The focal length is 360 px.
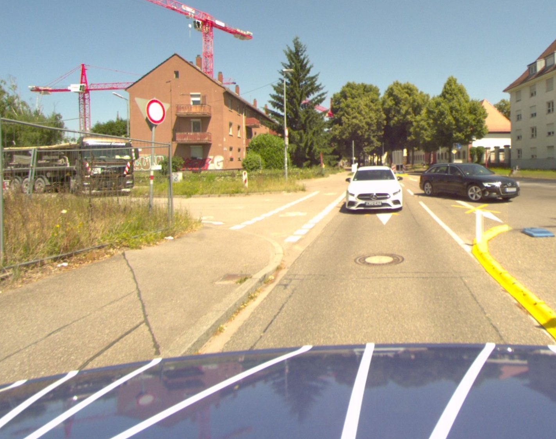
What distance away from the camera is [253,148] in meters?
42.6

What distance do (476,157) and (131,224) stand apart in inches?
2560

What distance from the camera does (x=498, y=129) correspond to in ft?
193

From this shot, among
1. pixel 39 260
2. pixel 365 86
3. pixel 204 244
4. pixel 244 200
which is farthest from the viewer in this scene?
pixel 365 86

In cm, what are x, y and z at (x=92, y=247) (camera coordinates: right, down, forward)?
(-276, 37, 662)

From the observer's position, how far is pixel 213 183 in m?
21.9

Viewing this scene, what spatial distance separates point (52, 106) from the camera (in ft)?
176

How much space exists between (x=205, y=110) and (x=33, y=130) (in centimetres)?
2664

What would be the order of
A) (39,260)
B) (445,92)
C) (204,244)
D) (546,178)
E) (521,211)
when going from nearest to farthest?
1. (39,260)
2. (204,244)
3. (521,211)
4. (546,178)
5. (445,92)

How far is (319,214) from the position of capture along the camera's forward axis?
12101 millimetres

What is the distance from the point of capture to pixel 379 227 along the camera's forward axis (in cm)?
894

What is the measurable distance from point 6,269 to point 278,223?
6185 millimetres

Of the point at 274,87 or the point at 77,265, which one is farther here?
the point at 274,87

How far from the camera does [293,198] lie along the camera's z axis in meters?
18.2

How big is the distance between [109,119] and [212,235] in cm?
7004

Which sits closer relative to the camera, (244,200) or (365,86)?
(244,200)

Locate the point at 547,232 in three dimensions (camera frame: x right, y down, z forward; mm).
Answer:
(5232, 345, 6027)

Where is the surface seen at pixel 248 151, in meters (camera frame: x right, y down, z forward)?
(-3.21, -8.03, 43.20)

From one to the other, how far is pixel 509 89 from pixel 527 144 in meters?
9.02

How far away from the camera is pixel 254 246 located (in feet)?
25.9

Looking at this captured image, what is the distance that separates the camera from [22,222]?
18.7ft

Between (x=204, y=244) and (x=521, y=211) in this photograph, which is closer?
(x=204, y=244)

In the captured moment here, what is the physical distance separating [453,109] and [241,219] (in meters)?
31.7
